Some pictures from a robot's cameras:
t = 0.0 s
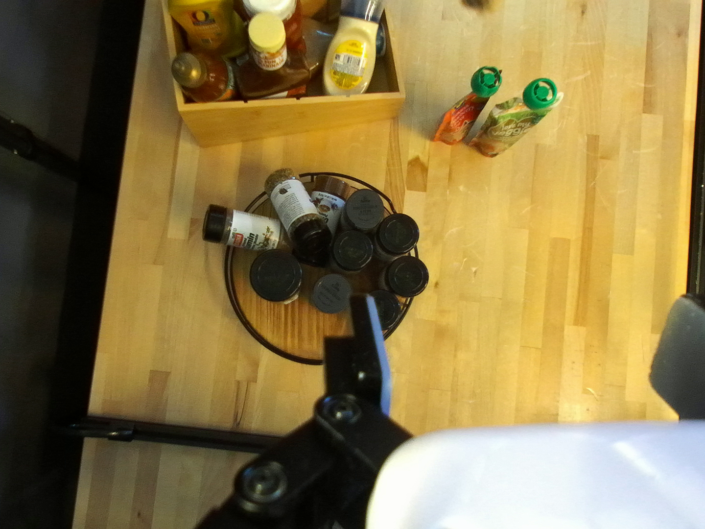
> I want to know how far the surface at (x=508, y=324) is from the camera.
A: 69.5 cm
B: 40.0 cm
A: 69.5 cm
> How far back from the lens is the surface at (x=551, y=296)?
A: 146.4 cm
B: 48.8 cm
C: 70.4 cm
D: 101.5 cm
C: 70.4 cm
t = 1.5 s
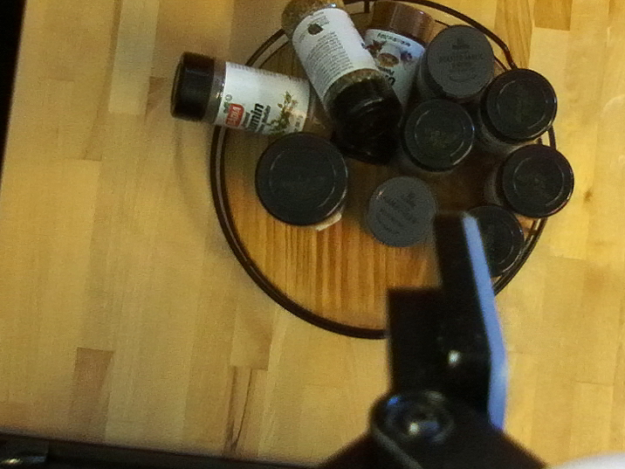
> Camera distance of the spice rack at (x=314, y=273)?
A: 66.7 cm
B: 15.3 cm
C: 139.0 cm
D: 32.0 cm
A: 66.7 cm
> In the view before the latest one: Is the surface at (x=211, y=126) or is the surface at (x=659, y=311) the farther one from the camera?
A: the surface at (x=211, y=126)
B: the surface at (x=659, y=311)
B: the surface at (x=659, y=311)
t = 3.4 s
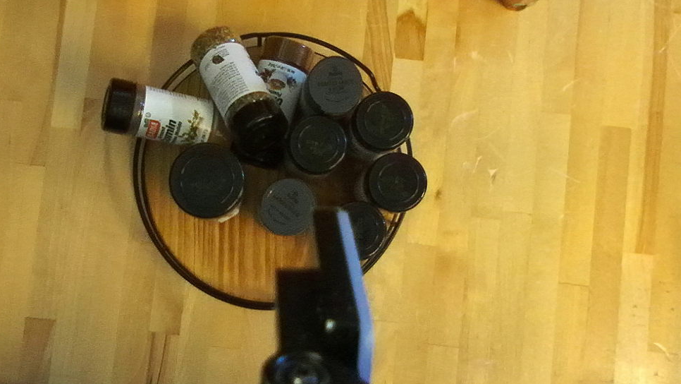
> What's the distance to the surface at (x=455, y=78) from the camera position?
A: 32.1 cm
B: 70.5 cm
B: 70.5 cm
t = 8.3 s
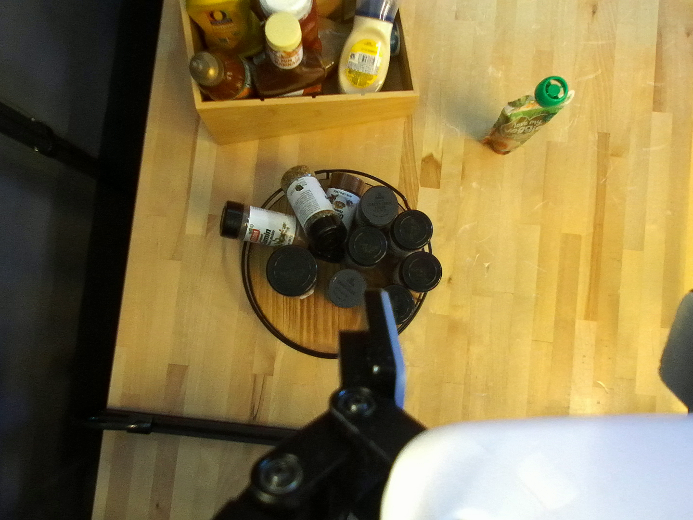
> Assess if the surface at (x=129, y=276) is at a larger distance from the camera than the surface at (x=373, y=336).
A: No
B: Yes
B: Yes
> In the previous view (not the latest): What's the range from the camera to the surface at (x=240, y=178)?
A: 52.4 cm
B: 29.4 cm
A: 52.4 cm
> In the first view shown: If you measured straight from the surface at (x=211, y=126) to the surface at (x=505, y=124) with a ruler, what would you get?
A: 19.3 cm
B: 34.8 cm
B: 34.8 cm
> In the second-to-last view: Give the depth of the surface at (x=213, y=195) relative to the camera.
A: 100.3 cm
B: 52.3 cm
B: 52.3 cm
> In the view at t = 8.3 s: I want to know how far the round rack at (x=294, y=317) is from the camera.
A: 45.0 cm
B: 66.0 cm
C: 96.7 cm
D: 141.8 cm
B: 66.0 cm
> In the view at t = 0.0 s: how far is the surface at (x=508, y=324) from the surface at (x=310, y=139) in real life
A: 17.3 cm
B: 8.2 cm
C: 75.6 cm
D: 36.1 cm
D: 36.1 cm
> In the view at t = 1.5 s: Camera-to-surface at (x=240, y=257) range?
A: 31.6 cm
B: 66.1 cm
B: 66.1 cm
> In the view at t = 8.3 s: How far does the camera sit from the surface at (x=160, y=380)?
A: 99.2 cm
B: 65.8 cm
B: 65.8 cm
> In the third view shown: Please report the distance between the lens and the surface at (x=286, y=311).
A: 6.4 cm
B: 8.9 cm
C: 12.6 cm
C: 12.6 cm
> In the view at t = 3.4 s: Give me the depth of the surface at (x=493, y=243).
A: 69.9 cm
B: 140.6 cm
A: 69.9 cm
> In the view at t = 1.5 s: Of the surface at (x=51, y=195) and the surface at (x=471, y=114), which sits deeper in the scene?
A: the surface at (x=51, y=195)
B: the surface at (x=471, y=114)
A: the surface at (x=51, y=195)
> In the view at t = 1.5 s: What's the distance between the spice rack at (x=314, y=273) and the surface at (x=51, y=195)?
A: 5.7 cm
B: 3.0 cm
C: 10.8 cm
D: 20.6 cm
D: 20.6 cm
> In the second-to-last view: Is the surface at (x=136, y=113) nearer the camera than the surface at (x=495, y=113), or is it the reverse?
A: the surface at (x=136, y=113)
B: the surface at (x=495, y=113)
A: the surface at (x=136, y=113)
